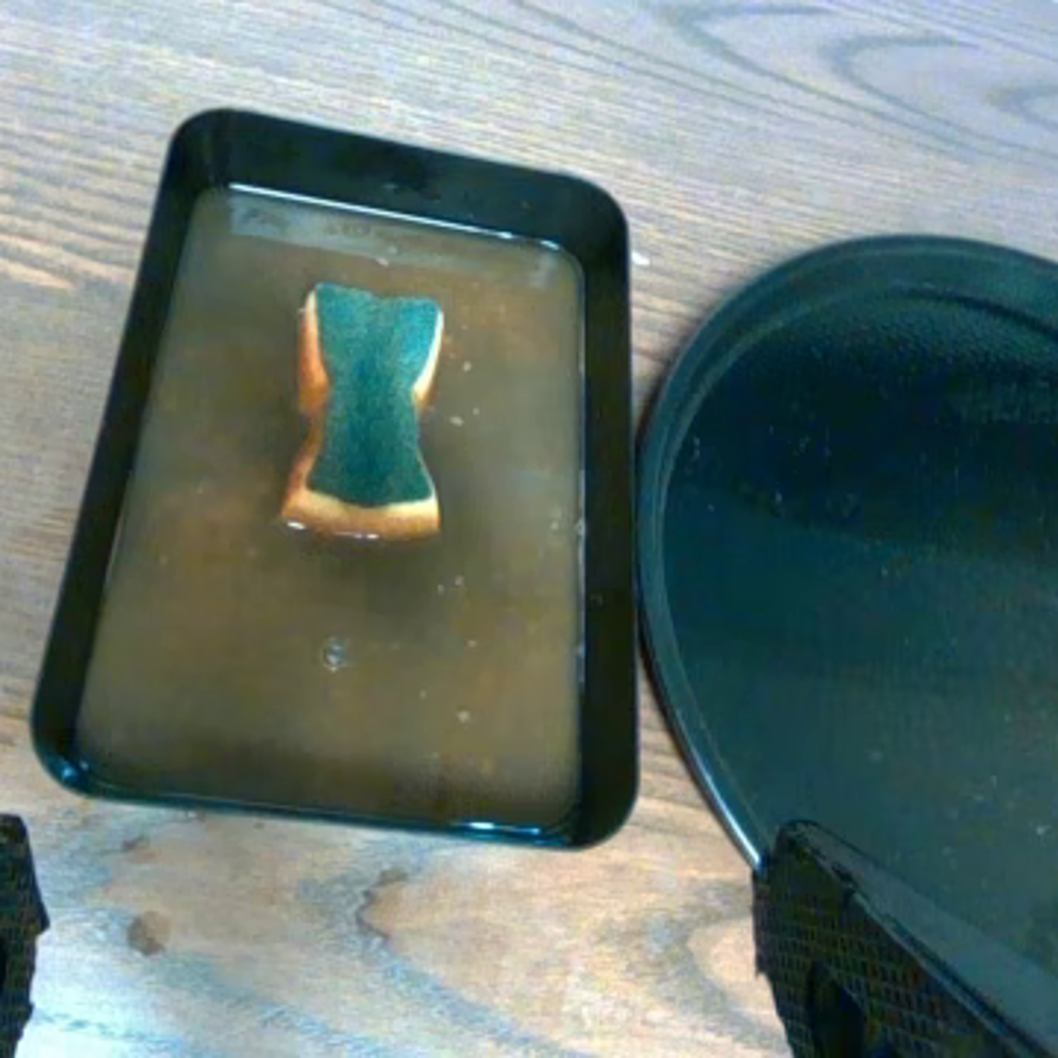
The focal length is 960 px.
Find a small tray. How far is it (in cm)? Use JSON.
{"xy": [351, 680], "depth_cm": 33.2}
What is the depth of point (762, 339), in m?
0.423
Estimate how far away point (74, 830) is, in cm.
29.7
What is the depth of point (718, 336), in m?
0.402
